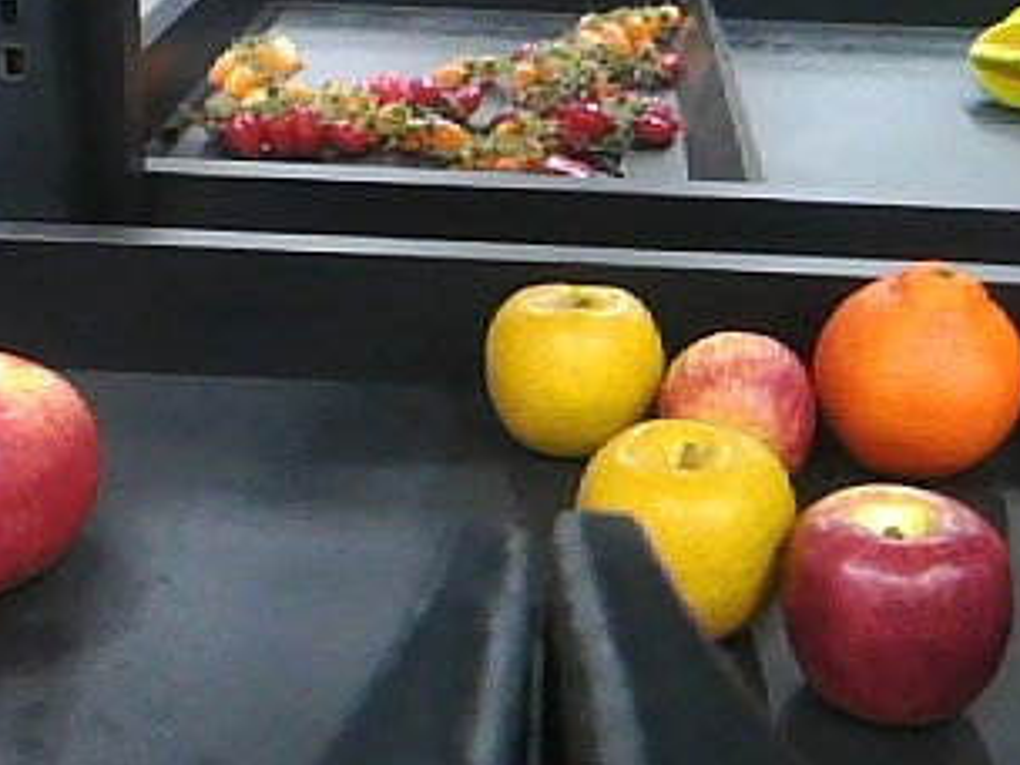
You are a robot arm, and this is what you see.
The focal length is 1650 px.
Query: Confirm or deny: the loose red apple at pixel column 894, row 602 is wider than 10cm.
Result: No
Query: How far does the loose red apple at pixel column 894, row 602 lie from the point of view of this shot? [centimetres] Leave out the unit.
Result: 55.4
Query: Report the depth value at the yellow apple at pixel column 686, row 518. [centimetres] Leave out the unit.
Result: 59.9
